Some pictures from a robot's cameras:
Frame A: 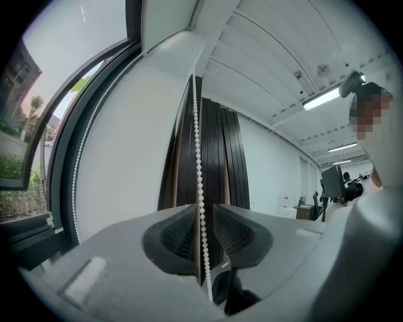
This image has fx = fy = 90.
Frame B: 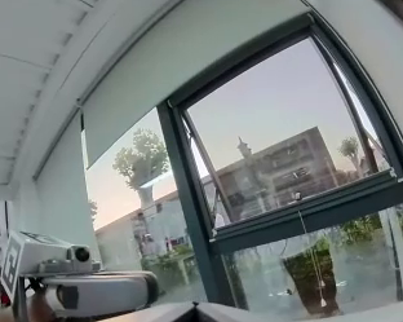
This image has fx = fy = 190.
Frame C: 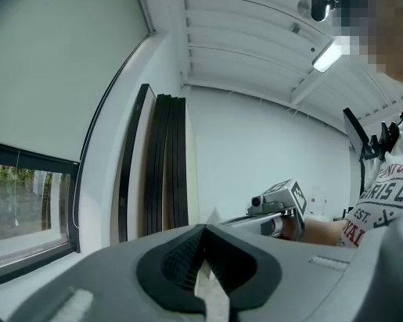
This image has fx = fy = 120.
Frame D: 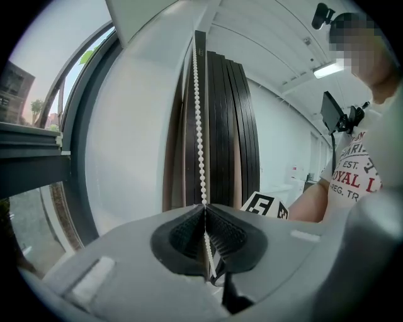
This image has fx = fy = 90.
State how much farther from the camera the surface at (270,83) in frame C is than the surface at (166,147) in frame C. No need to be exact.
3 feet
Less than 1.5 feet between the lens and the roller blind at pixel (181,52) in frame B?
no
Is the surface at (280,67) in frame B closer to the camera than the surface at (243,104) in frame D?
no
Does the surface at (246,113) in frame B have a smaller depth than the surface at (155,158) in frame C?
no
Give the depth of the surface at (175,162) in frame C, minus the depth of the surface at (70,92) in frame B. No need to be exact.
-3 feet
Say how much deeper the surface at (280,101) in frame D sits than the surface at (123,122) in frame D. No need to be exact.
5 feet
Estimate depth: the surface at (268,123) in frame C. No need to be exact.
6 feet
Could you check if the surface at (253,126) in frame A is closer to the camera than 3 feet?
no
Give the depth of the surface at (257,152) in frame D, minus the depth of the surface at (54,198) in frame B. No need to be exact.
-4 feet
